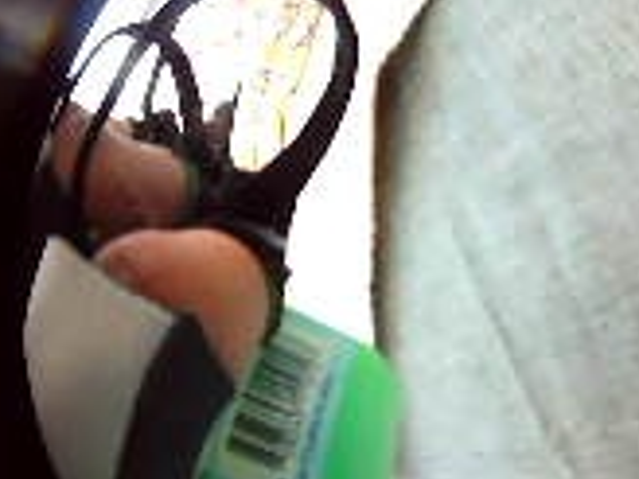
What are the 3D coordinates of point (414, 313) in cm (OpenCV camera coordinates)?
(3.9, 3.1, 12.9)

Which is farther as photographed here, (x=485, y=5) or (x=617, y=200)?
(x=485, y=5)

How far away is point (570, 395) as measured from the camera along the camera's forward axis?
6.5cm

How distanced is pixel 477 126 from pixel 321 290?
13.3 centimetres

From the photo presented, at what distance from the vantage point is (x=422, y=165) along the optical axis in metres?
0.120

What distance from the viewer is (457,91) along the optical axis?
0.104m

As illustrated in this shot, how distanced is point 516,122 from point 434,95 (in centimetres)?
4.3

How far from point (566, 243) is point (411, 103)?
90 mm

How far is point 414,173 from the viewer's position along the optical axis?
0.124 m

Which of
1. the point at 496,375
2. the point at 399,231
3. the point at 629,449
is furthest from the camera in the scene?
the point at 399,231

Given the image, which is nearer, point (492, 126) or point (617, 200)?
point (617, 200)

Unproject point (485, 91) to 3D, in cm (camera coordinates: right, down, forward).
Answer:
(4.9, -5.2, 9.3)

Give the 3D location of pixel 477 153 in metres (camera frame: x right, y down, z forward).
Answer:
(0.049, -0.029, 0.095)

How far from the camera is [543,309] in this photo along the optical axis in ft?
0.241

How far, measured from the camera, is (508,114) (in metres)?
0.084

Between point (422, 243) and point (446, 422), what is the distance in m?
0.080

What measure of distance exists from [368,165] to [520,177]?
0.077 meters

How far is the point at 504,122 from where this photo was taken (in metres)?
0.085

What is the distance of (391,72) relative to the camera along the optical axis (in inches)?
5.59

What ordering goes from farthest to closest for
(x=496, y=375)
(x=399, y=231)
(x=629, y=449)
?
(x=399, y=231) → (x=496, y=375) → (x=629, y=449)

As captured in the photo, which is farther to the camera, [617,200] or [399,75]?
[399,75]

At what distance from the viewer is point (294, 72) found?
0.834ft

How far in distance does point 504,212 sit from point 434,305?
49mm
